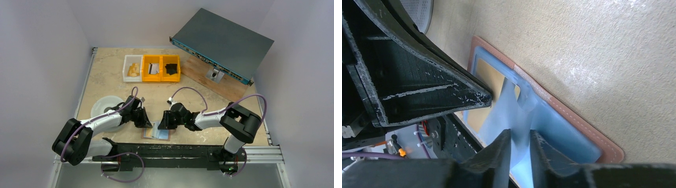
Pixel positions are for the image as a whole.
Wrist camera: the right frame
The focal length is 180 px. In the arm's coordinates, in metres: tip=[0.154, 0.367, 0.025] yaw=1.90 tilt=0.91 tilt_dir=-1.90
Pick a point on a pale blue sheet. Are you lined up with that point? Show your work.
Pale blue sheet: at (507, 113)
Where the gripper would land, going straight down: (526, 132)
Offset right in the picture ≈ -0.024 m
Offset up in the picture ≈ 0.010 m
Picture right, in the arm's axes = (cos(yaw), sin(yaw)) = (cos(1.90), sin(1.90)) = (-0.323, 0.946)
Picture up, in the arm's axes = (-sin(yaw), cos(yaw)) = (-0.946, -0.323)
Move = offset right · picture right + offset up · picture up = -0.024 · (-0.323, 0.946) + 0.010 · (-0.946, -0.323) = (-0.002, -0.026) m
New position = tip + move = (0.154, 0.367) + (-0.002, -0.026) = (0.152, 0.341) m
Distance to move = √((-0.002)² + (-0.026)²) = 0.026 m
Lined up (within 0.02 m)? 0.026 ≥ 0.02, so no
